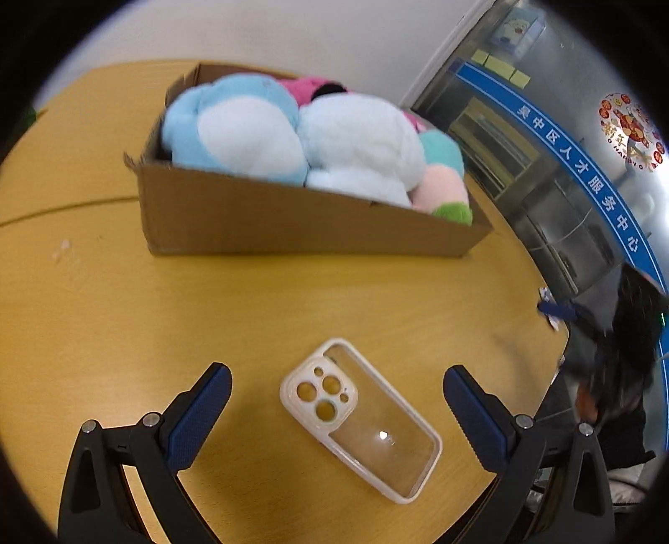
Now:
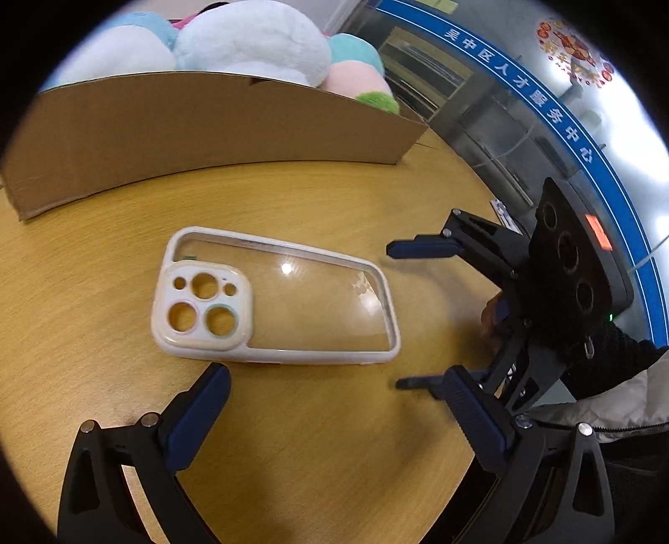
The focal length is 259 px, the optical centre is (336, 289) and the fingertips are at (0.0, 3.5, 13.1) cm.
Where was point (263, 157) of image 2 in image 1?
[360, 249]
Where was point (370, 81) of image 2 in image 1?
[452, 189]
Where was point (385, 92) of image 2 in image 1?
[463, 201]
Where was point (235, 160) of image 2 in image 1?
[340, 250]
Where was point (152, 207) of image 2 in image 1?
[277, 280]
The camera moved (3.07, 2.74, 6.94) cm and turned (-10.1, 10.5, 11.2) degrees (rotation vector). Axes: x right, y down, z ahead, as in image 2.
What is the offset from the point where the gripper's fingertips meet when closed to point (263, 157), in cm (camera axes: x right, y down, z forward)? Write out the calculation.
In image 1: (360, 249)
Lens distortion: too large to triangulate
Estimated depth ≈ 17.7 cm
Right of the camera ≈ -5.7 cm
Down from the camera ≈ -10.3 cm
From the fingertips = (right, down, depth) − fingertips = (-5.7, -10.3, 17.7) − (0.0, 3.5, 13.1) = (-5.7, -13.8, 4.6) cm
Would the fingertips close on that exact spot? no
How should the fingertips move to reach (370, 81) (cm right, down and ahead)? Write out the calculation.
In image 1: (452, 189)
Lens distortion: too large to triangulate
Estimated depth ≈ 20.2 cm
Right of the camera ≈ 3.6 cm
Down from the camera ≈ -21.5 cm
From the fingertips = (right, down, depth) − fingertips = (3.6, -21.5, 20.2) − (0.0, 3.5, 13.1) = (3.6, -25.0, 7.1) cm
Would the fingertips close on that exact spot? no
